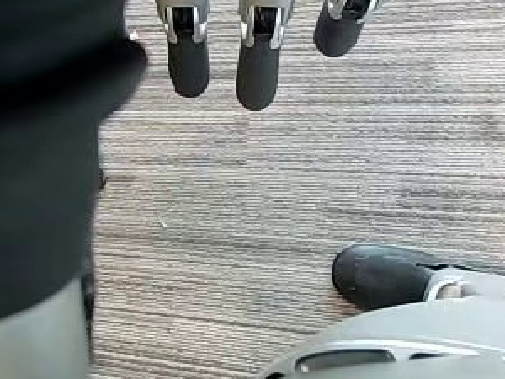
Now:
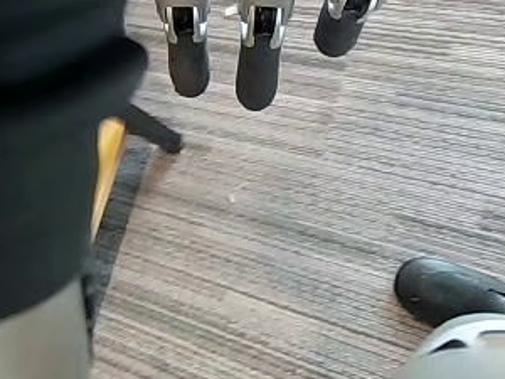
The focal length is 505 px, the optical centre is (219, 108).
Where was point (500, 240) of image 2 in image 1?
[420, 214]
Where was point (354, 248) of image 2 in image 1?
[289, 249]
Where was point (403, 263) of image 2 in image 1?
[336, 255]
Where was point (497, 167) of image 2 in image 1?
[406, 146]
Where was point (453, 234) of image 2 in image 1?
[378, 218]
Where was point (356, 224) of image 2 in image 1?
[287, 226]
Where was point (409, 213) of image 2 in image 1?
[334, 204]
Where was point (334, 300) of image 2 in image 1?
[279, 305]
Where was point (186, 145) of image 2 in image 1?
[109, 179]
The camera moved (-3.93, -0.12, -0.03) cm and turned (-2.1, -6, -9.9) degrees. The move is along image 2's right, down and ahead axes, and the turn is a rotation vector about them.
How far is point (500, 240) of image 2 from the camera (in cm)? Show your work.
In image 1: (420, 214)
Lens distortion: small
With the camera's turn undone = (420, 214) rotated by (2.1, 6, 9.9) degrees = (461, 238)
Shift in x = 461 - 500 = -39 px
Pixels from centre = 461 - 219 = 242 px
Depth = (focal length * move right - pixels from centre * move ahead) / shift = (505 * (-3.93) - 242 * (-0.03)) / (-39) = (-1984.65 - (-7.26)) / (-39) = -1977.39 / (-39) = 50.7 cm
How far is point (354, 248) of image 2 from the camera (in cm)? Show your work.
In image 1: (289, 249)
Lens distortion: small
With the camera's turn undone = (289, 249) rotated by (2.1, 6, 9.9) degrees = (318, 246)
Shift in x = 318 - 354 = -36 px
Pixels from centre = 318 - 219 = 99 px
Depth = (focal length * move right - pixels from centre * move ahead) / shift = (505 * (-3.93) - 99 * (-0.03)) / (-36) = (-1984.65 - (-2.97)) / (-36) = -1981.68 / (-36) = 55.0 cm
